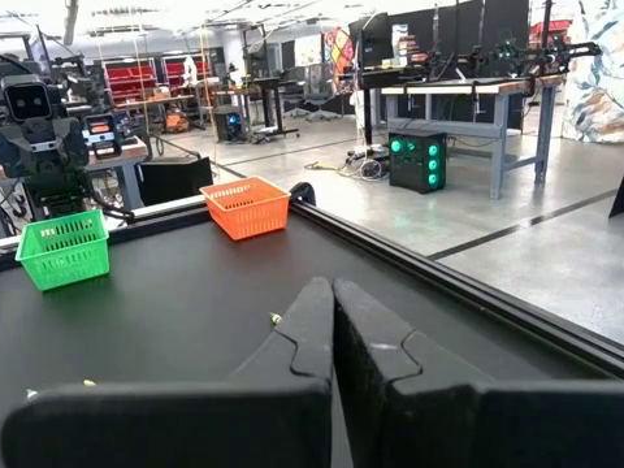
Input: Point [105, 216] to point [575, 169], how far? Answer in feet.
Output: approx. 12.7 ft
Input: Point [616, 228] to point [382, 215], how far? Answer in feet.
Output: approx. 4.5 ft
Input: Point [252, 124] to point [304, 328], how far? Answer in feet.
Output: approx. 19.0 ft
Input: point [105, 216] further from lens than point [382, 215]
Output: nope
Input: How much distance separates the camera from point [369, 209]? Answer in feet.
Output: approx. 10.4 ft
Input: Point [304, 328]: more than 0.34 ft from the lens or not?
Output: nope
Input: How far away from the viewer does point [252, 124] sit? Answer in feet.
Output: approx. 18.4 ft
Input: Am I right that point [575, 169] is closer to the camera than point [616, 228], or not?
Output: nope
